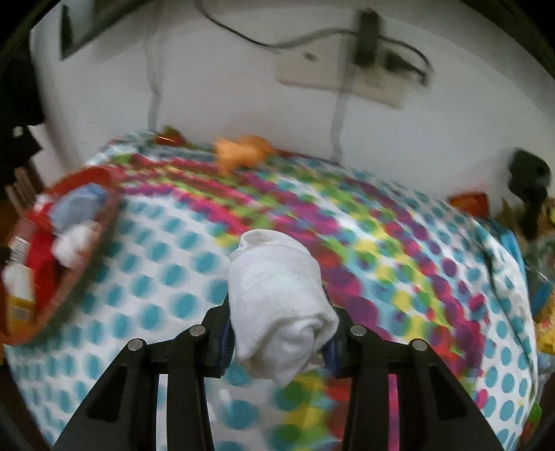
The estimated width of the rolled white sock @ <277, 301> is 4.0 cm.
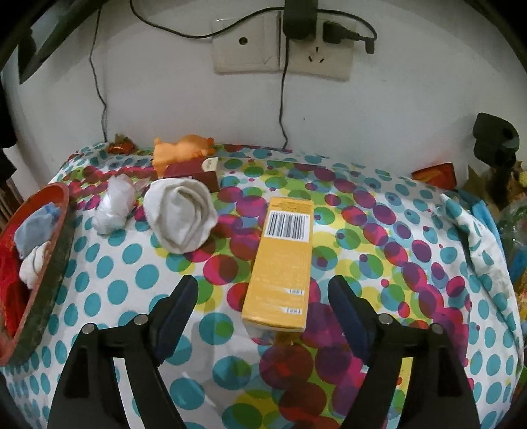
The estimated width of the yellow carton @ <280, 264> is 2.9 cm.
